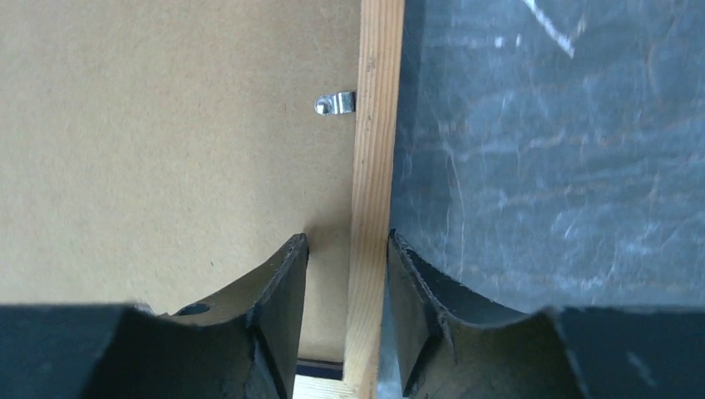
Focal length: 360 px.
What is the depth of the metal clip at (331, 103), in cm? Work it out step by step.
True size ≈ 1.7 cm
Opposite edges: (314, 107), (355, 100)
Apparent size = sqrt((355 - 314)^2 + (107 - 100)^2) = 42 px
Depth = focal length * true size / apparent size = 360 * 1.7 / 42 = 14.6 cm
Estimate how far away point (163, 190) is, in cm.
16.8
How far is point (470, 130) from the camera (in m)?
0.15
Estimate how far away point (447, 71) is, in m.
0.14
